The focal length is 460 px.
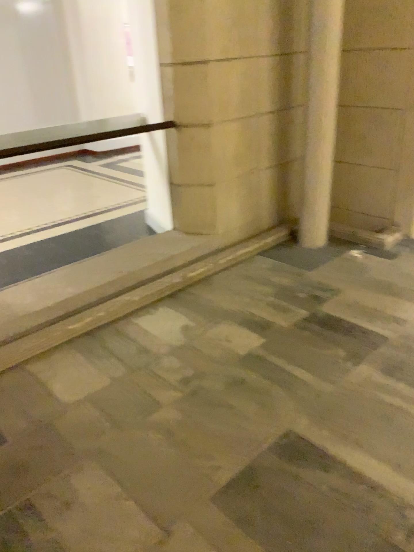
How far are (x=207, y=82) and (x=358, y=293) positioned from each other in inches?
65.8

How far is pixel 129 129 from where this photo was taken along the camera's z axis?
3209 mm

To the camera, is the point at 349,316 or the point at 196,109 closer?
the point at 349,316

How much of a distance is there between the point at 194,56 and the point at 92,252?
1.84 m

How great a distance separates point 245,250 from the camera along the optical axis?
11.3ft

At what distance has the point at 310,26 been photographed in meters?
3.31

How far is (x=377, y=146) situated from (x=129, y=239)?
2.20 meters

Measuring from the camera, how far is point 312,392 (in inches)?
79.5

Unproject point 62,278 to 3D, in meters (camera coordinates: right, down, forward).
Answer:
(-0.92, 0.05, 2.93)

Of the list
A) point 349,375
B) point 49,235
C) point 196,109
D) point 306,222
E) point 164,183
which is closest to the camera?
point 349,375

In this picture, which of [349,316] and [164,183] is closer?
[349,316]

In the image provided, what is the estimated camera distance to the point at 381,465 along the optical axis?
1648 millimetres

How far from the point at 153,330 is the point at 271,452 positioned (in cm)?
106

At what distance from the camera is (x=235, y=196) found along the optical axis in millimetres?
3439

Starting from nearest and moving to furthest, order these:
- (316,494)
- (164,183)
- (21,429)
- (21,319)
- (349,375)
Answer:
(316,494) < (21,429) < (349,375) < (21,319) < (164,183)

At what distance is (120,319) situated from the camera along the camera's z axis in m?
2.67

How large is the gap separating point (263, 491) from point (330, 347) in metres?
0.94

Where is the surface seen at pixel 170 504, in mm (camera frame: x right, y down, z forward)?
(-120, 792, 1548)

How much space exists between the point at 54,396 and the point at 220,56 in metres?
2.31

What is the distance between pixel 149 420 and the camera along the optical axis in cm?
191

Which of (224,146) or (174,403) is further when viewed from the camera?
(224,146)

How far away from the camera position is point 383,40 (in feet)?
10.5

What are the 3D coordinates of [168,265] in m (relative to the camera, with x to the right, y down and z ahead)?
(-0.26, -0.03, 3.15)
